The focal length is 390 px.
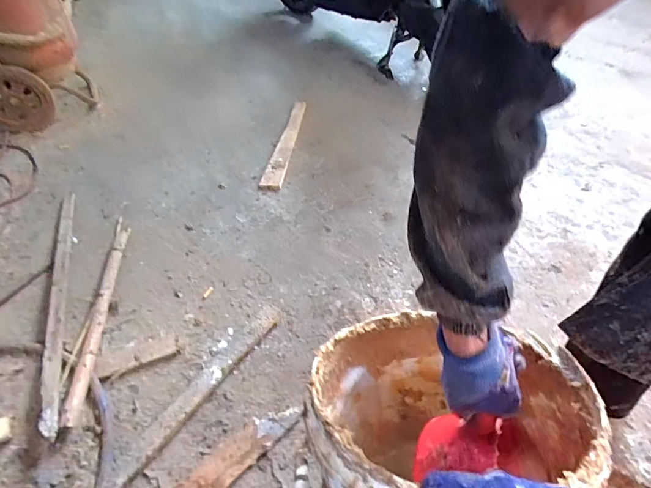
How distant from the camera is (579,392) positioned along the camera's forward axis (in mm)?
440

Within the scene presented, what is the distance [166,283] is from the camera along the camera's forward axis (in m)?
1.017

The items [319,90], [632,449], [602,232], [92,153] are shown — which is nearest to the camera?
[632,449]

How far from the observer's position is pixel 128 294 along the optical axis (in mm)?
992

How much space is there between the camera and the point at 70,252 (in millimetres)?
1059

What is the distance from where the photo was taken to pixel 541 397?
19.97 inches

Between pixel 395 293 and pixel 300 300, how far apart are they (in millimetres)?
235

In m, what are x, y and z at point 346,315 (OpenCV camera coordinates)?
(0.050, 0.169, 0.934)

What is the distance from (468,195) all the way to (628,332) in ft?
1.285

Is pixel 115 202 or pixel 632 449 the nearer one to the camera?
pixel 632 449

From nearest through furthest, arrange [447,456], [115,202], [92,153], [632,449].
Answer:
[447,456], [632,449], [115,202], [92,153]

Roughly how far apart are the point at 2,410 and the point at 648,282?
1106 millimetres

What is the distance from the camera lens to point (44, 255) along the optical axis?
1.118 metres

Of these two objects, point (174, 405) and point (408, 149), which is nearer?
point (174, 405)

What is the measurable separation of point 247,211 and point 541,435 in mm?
909

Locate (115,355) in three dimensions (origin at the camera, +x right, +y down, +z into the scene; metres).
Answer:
(-0.465, 0.247, 0.872)

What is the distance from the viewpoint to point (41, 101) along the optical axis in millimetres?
1475

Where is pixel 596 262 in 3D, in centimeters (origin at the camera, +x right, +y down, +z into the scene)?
(69.4, 4.6, 100.9)

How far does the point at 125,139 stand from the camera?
5.237ft

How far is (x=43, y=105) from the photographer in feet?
4.863

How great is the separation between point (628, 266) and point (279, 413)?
622 mm

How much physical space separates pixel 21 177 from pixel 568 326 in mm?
1569

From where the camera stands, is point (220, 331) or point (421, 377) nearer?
point (421, 377)
